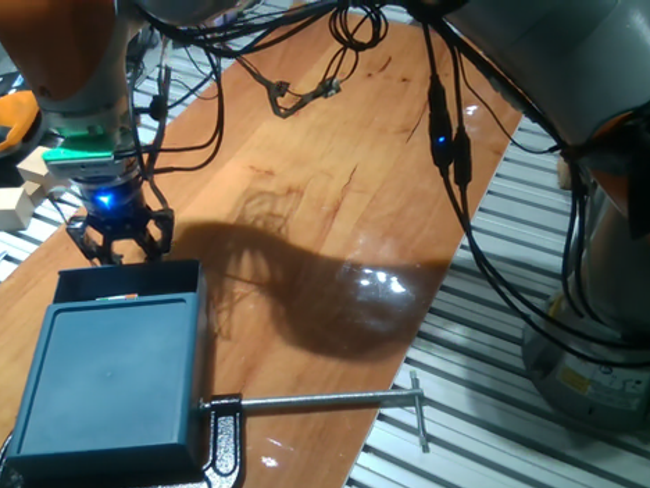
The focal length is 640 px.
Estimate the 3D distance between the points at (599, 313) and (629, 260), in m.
0.064
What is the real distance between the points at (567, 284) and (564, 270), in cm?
1.8
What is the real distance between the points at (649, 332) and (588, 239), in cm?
11.5
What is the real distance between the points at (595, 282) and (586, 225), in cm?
6.7
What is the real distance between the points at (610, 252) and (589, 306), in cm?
6.2
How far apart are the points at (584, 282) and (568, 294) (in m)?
0.026
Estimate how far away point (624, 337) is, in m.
0.672
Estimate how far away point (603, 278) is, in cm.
67.7
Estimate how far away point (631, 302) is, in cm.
66.0
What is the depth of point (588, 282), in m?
0.688
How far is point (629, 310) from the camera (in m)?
0.660
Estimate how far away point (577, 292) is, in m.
0.700
